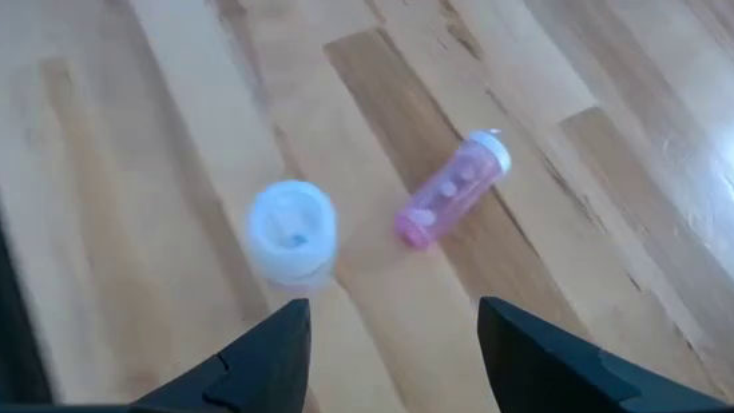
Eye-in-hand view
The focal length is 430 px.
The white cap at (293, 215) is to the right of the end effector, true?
Nope
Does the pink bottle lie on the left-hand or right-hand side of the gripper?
Right
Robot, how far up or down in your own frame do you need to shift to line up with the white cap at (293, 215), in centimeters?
Up 0.9 cm
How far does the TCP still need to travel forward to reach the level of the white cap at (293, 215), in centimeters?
5.5 cm
